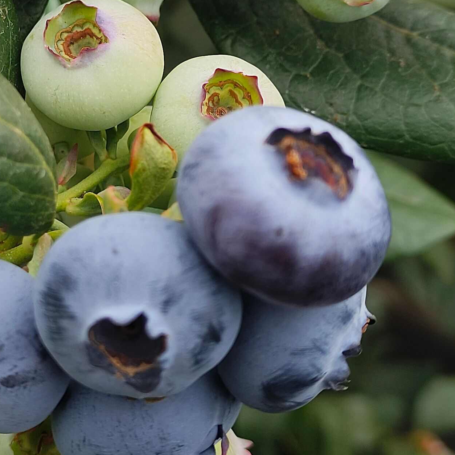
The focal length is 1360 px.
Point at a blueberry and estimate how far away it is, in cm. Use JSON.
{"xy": [285, 206], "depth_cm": 9.7}
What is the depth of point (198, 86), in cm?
12.2
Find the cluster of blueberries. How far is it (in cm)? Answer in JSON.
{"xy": [160, 322], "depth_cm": 9.9}
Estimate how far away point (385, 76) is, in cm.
15.3
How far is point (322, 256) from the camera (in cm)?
9.8
